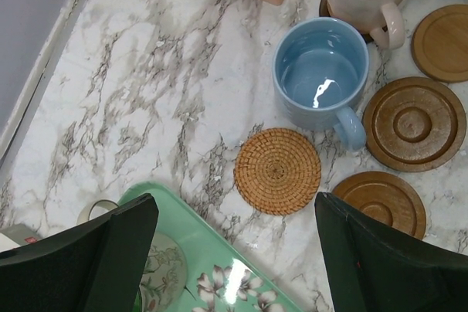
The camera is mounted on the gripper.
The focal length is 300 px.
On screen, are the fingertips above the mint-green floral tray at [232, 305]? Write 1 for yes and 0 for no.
1.
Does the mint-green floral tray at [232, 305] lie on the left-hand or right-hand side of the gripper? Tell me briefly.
Easy: left.
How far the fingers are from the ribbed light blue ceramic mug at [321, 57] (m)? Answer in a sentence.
The fingertips are 0.258 m from the ribbed light blue ceramic mug at [321, 57].
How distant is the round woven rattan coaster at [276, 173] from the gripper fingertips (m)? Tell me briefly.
The round woven rattan coaster at [276, 173] is 0.228 m away.
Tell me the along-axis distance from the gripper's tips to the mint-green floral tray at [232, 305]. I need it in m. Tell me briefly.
Roughly 0.023 m.
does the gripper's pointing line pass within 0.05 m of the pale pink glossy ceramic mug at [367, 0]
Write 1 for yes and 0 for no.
0
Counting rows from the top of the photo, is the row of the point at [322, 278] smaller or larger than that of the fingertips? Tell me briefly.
The row number is larger for the point at [322, 278].
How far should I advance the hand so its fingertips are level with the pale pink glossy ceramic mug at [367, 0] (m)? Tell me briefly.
0.212 m or so.
